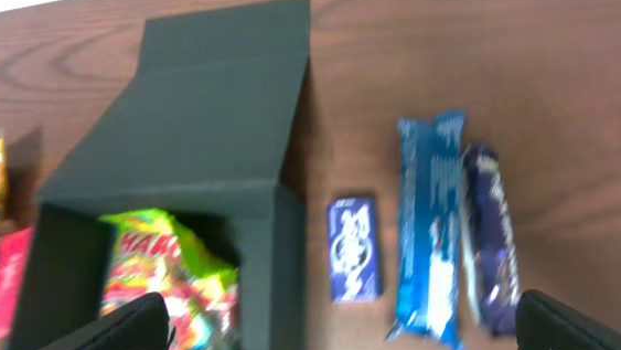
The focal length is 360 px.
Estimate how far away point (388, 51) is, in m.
0.353
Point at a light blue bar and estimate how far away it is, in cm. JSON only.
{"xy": [435, 235], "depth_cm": 25.6}
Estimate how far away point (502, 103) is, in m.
0.318
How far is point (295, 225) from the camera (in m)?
0.286
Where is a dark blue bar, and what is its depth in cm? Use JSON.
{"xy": [491, 241], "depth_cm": 26.5}
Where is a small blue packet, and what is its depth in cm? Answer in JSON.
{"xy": [353, 246], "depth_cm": 28.2}
